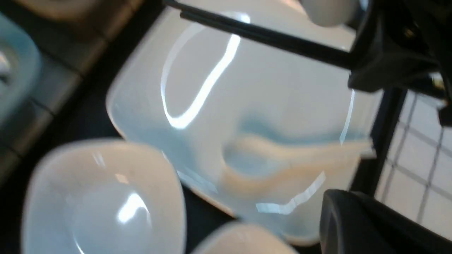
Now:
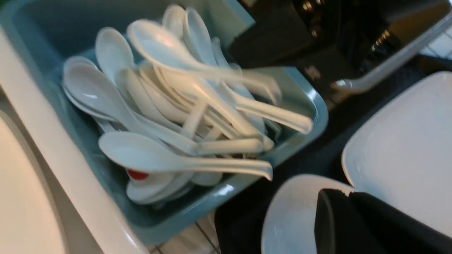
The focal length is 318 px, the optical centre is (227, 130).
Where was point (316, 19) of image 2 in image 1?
moved
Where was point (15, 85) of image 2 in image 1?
out of view
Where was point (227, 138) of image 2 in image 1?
out of view
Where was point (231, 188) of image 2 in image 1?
out of view
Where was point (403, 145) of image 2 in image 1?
[190, 58]
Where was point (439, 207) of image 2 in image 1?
[242, 115]
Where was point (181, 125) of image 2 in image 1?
out of view
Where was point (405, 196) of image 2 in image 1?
[201, 115]
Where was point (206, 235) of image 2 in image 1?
out of view
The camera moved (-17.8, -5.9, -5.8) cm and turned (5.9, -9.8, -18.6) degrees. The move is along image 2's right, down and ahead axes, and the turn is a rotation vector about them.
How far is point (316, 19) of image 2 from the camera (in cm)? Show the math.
Match in image 1: it moved, so can't triangulate
Estimated depth ~ 16.3 cm
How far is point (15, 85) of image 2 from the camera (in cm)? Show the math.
Match in image 1: out of view, so can't triangulate
Estimated depth ~ 23.3 cm
